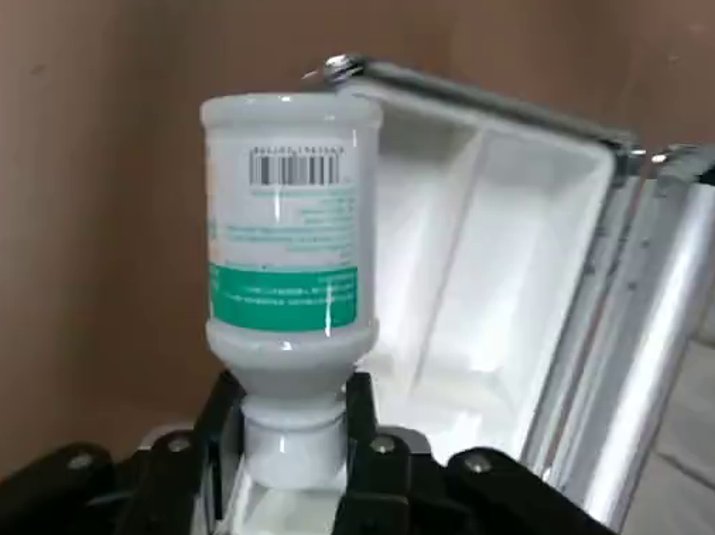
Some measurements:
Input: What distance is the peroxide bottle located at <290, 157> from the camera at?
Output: ~123 mm
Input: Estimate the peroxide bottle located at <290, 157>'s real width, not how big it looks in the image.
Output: ~40 mm
